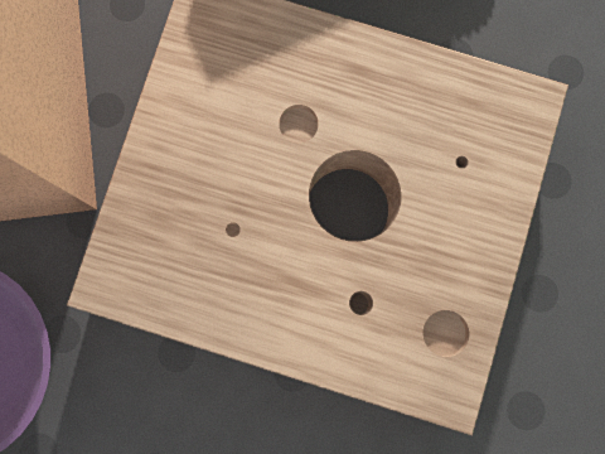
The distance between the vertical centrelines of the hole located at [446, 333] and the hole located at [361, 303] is 3.6 cm.
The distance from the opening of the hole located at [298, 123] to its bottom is 0.5 cm.
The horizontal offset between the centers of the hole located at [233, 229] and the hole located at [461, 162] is 9.9 cm.
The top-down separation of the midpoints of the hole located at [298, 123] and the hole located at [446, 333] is 10.5 cm.
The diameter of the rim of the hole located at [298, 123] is 1.7 cm.
